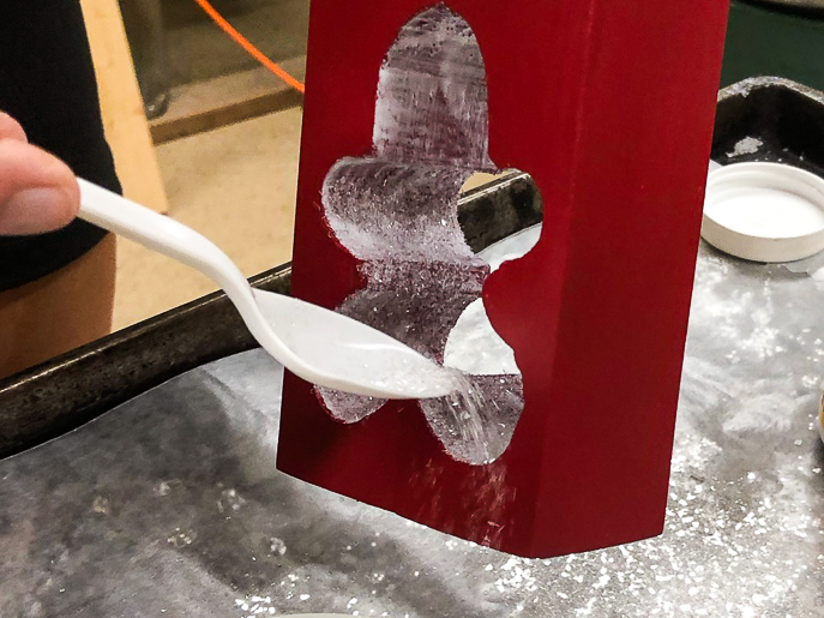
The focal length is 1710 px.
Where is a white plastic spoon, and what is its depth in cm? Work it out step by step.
Location: (282, 316)
Edge pixels: (80, 193), (440, 395)
Size in pixels = sqrt((440 - 80)**2 + (395 - 193)**2) = 413 px
Real size ~ 10.3 cm
Depth = focal length * real size / size in pixels = 1710 * 10.3 / 413 = 42.6 cm
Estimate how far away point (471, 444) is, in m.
0.44
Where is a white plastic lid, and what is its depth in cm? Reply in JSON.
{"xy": [769, 211], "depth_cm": 63.9}
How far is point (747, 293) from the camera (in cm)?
60.3
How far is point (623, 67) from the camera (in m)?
0.40
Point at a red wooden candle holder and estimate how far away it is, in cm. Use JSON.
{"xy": [548, 108], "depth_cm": 39.6}
